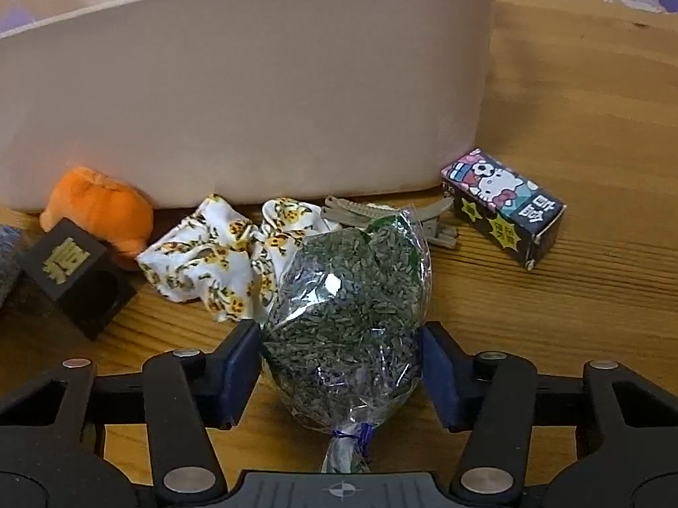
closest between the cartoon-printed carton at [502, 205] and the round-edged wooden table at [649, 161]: cartoon-printed carton
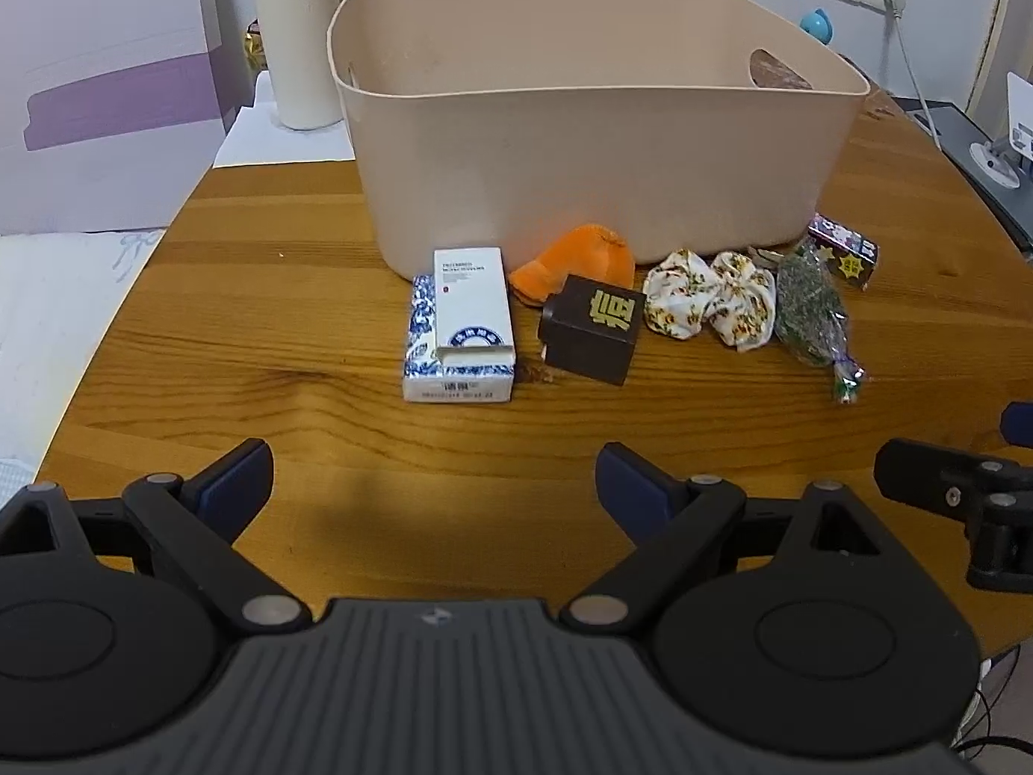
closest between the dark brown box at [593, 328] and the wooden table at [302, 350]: dark brown box
